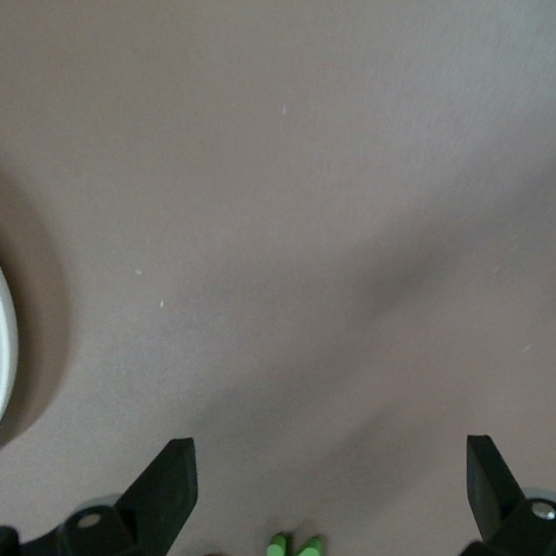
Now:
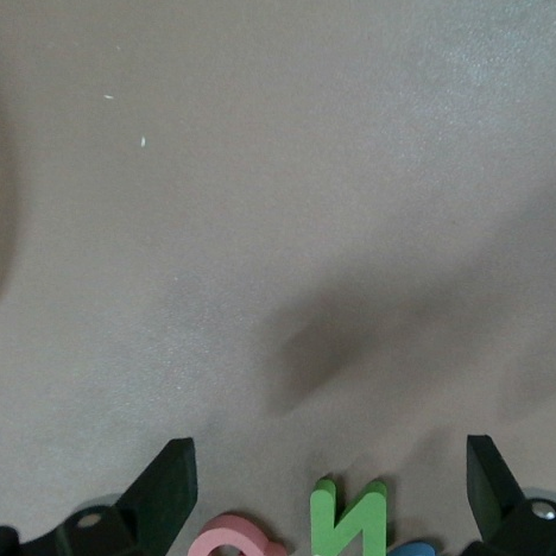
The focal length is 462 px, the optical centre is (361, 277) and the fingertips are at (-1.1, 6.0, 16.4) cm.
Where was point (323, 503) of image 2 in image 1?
[276, 553]
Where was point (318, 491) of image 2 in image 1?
[273, 545]
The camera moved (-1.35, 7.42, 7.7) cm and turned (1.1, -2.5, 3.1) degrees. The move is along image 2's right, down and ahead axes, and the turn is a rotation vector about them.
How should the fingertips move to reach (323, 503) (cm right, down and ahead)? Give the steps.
In image 1: (276, 553)
Lens distortion: small
Corrected for the turn = (276, 553) rotated by (-1.1, 2.5, -3.1) degrees = (311, 567)
Parallax in y = 567 − 503 = 64 px
Pixels from centre = 567 − 277 = 290 px
Depth = (focal length × move down − pixels from centre × move ahead) / parallax = (462 × 7.42 − 290 × 7.7) / 64 = (3428.04 − 2233) / 64 = 1195.04 / 64 = 18.7 cm
Right of the camera = (x − centre x) × depth / focal length = (323 − 361) × 18.7 / 462 = -1.5 cm
Down from the camera = (y − centre y) × depth / focal length = (503 − 277) × 18.7 / 462 = 9.1 cm
Offset = (right, down, depth) − fingertips = (-1.5, 9.1, 18.7) − (-1.1, 6.0, 16.4) = (-0.4, 3.1, 2.3) cm
If I closed now, would that point be between the fingertips? no
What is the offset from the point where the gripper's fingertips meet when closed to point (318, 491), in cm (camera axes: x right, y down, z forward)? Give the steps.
In image 1: (273, 545)
Lens distortion: small
Corrected for the turn = (273, 545) rotated by (-1.1, 2.5, -3.1) degrees = (308, 559)
Parallax in y = 559 − 491 = 68 px
Pixels from centre = 559 − 277 = 282 px
Depth = (focal length × move down − pixels from centre × move ahead) / parallax = (462 × 7.42 − 282 × 7.7) / 68 = (3428.04 − 2171.4) / 68 = 1256.64 / 68 = 18.5 cm
Right of the camera = (x − centre x) × depth / focal length = (318 − 361) × 18.5 / 462 = -1.7 cm
Down from the camera = (y − centre y) × depth / focal length = (491 − 277) × 18.5 / 462 = 8.6 cm
Offset = (right, down, depth) − fingertips = (-1.7, 8.6, 18.5) − (-1.1, 6.0, 16.4) = (-0.6, 2.6, 2.1) cm
If I closed now, would that point be between the fingertips? no
